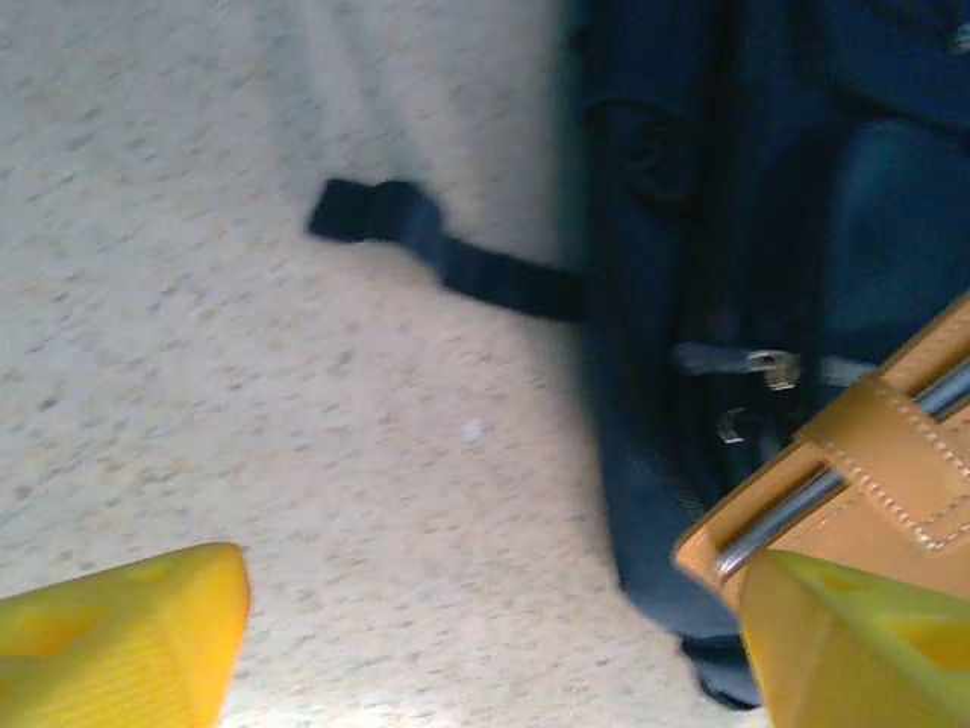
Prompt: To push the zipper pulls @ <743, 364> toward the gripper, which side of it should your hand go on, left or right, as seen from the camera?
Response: right

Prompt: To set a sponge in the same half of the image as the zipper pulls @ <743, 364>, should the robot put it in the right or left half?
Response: right

